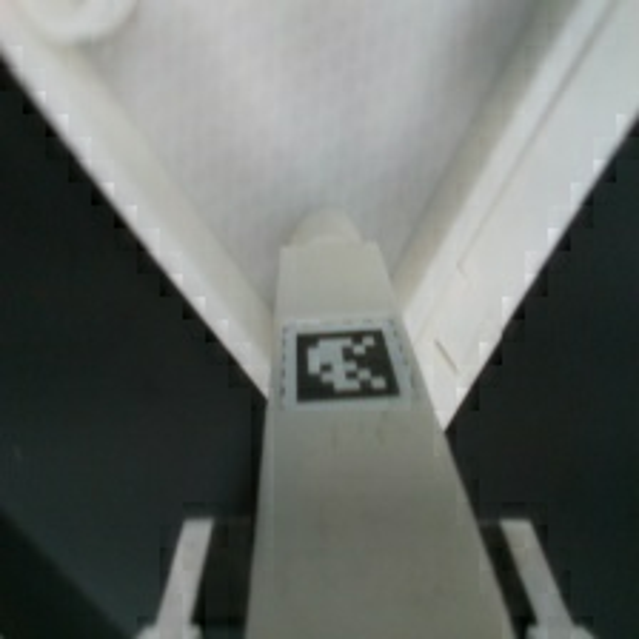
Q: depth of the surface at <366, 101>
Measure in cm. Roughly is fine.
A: 16 cm
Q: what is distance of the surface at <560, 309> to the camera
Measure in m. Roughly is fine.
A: 0.18 m
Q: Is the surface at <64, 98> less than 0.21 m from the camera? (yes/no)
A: yes
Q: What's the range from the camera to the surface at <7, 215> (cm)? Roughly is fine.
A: 17 cm
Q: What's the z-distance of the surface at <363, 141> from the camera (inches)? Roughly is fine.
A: 6 in
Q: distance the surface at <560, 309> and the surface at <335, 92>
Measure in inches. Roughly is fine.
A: 4 in
